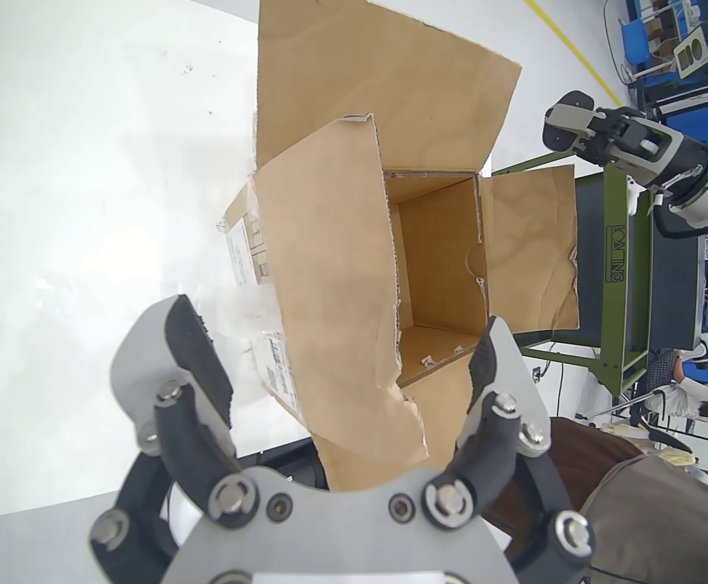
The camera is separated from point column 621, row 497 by 21.8 inches.
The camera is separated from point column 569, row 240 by 15.7 inches.
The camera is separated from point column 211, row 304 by 14.0 inches.
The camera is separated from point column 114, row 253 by 11.7 inches.
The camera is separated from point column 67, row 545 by 10.3 inches.
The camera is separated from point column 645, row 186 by 10.9 inches.
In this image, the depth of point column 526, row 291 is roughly 16.4 inches.
